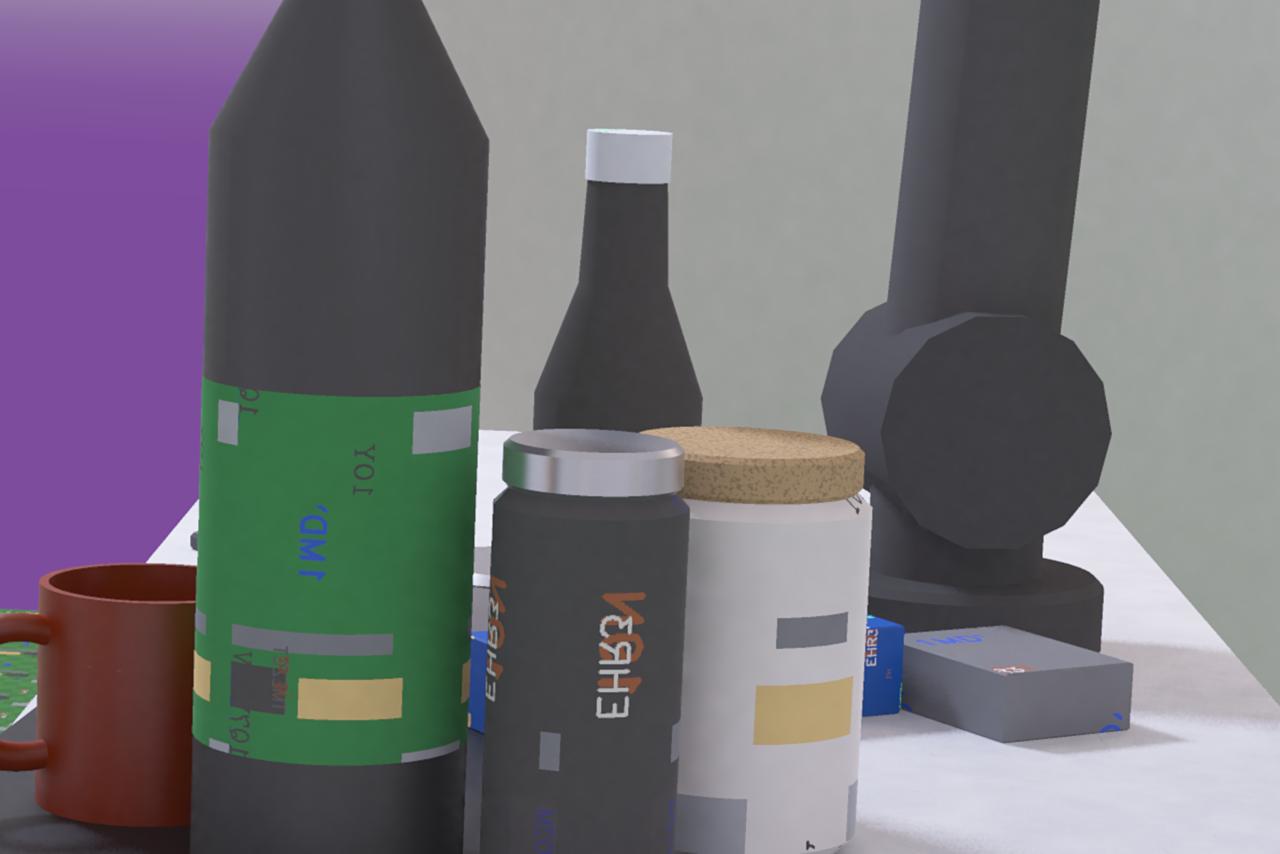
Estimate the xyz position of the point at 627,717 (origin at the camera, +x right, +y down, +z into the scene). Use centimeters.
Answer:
(-0.4, 8.9, 106.0)

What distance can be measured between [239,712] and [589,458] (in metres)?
0.138

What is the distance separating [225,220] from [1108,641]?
609 mm

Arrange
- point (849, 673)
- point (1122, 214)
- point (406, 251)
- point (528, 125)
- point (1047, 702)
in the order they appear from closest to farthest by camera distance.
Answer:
point (406, 251) → point (849, 673) → point (1047, 702) → point (1122, 214) → point (528, 125)

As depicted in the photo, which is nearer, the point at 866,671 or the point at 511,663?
the point at 511,663

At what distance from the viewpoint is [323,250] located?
1.049 m

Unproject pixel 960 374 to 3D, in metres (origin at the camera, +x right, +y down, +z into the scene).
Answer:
(0.134, -0.022, 1.443)

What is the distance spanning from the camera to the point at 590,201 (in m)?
1.213

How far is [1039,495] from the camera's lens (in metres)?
1.456

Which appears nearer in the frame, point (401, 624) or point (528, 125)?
point (401, 624)

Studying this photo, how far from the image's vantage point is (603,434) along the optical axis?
3.583 ft

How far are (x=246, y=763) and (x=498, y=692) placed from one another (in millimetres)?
82

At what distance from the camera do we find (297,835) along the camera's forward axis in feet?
3.522

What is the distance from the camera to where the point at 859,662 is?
1.136m

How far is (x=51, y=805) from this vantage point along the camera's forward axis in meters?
1.157

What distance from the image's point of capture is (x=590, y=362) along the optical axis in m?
1.204

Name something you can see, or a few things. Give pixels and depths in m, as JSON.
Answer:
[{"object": "box", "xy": [1014, 684], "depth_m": 1.329}]

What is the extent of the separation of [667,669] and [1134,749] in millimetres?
322
